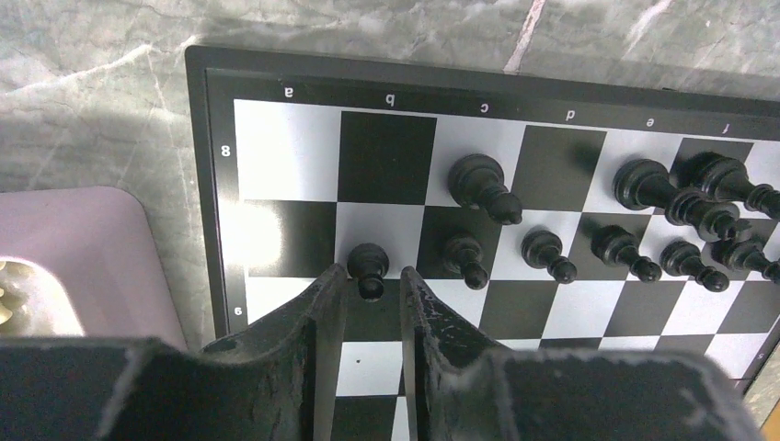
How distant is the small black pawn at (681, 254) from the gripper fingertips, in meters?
Roughly 0.130 meters
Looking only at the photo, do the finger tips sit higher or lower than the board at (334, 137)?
Lower
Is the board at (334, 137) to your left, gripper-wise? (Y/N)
Y
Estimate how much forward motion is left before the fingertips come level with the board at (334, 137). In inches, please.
Roughly 0.9 inches
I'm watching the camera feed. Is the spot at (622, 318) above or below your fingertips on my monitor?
Below
